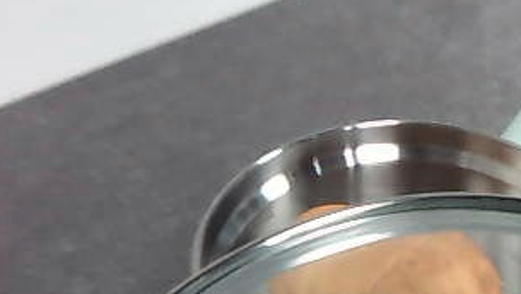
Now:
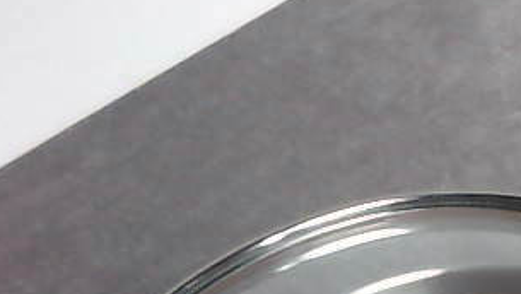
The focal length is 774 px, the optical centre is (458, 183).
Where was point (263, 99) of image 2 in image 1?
[300, 48]
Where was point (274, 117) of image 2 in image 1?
[306, 61]
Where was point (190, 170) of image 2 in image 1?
[238, 89]
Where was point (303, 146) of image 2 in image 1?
[326, 84]
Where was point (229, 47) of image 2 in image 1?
[278, 7]
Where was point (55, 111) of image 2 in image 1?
[140, 34]
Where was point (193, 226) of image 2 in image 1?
[237, 127]
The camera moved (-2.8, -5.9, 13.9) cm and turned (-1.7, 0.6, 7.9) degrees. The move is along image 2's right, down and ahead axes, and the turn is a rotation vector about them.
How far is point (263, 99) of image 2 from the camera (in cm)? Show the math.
Same point in image 1: (300, 48)
Lens distortion: small
Without the rotation = (300, 48) rotated by (1.7, -0.6, -7.9) degrees = (272, 48)
Disparity in y = 48 - 99 = -51 px
Pixels from centre = 48 - 183 = -135 px
Depth = (focal length * move down - pixels from centre * move ahead) / disparity = (774 * (-5.9) - (-135) * 13.9) / (-51) = (-4566.6 - (-1876.5)) / (-51) = -2690.1 / (-51) = 52.7 cm
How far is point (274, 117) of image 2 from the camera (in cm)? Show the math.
Same point in image 1: (306, 61)
Lens distortion: small
Without the rotation = (306, 61) rotated by (1.7, -0.6, -7.9) degrees = (280, 60)
Disparity in y = 60 - 117 = -57 px
Pixels from centre = 60 - 183 = -123 px
Depth = (focal length * move down - pixels from centre * move ahead) / disparity = (774 * (-5.9) - (-123) * 13.9) / (-57) = (-4566.6 - (-1709.7)) / (-57) = -2856.9 / (-57) = 50.1 cm
